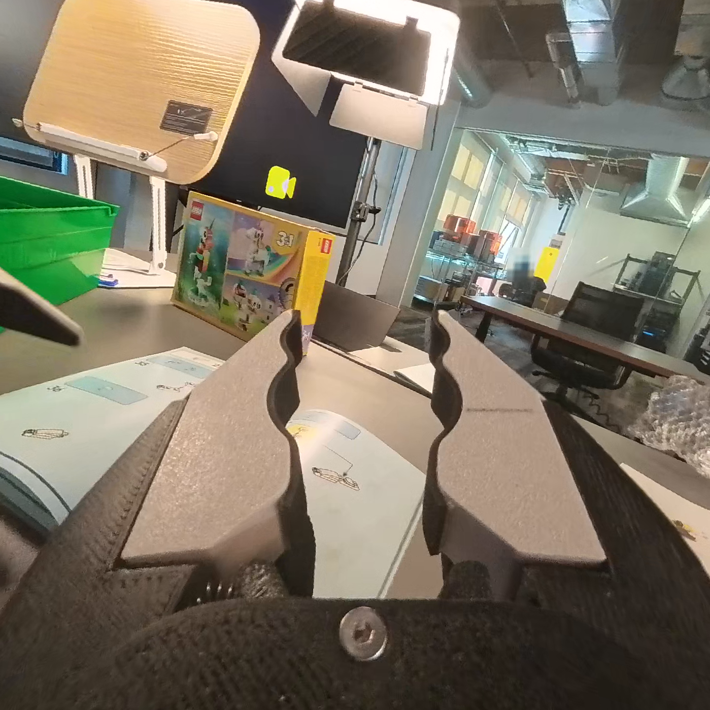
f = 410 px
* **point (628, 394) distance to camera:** 170 in
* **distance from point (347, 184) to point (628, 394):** 152 in
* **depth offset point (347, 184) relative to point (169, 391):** 81 in
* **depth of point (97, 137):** 22 in
